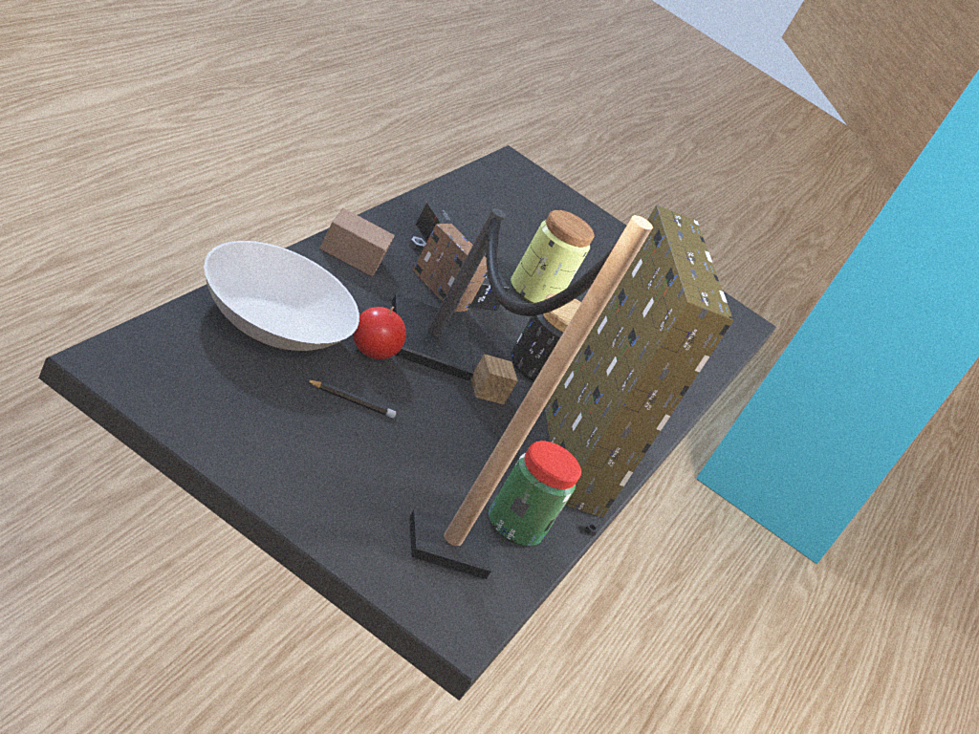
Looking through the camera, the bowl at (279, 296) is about 1.73 meters away.
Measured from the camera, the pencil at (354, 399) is 1.63 meters away.
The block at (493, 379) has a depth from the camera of 1.75 meters.
